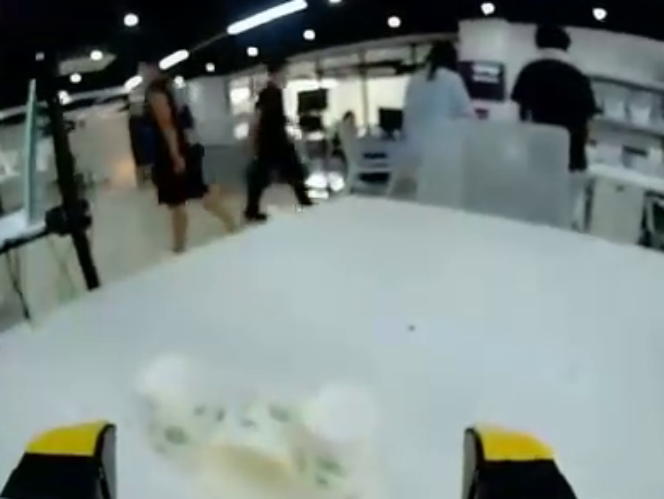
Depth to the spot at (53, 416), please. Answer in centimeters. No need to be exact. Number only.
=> 26
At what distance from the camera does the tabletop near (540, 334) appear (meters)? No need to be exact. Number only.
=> 0.39
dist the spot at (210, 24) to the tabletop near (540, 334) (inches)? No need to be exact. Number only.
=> 201
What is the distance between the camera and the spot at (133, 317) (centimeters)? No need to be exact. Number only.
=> 46
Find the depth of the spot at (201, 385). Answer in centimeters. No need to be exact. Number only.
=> 23
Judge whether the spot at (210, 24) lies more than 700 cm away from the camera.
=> no
